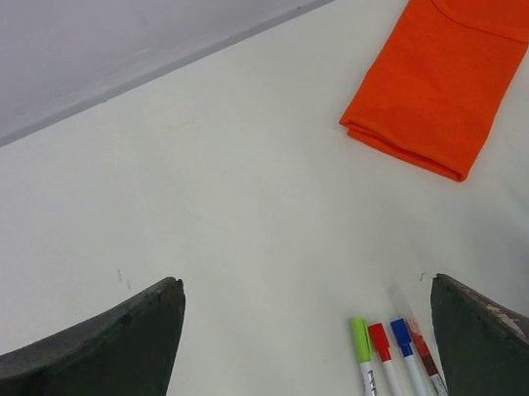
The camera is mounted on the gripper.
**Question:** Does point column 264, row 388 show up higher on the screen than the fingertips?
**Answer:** No.

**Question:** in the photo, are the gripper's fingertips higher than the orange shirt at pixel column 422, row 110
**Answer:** No.

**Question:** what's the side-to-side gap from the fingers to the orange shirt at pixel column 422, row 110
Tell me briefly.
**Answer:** It's 0.127 m to the right.

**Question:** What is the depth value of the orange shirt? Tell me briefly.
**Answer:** I'd say 0.470 m.

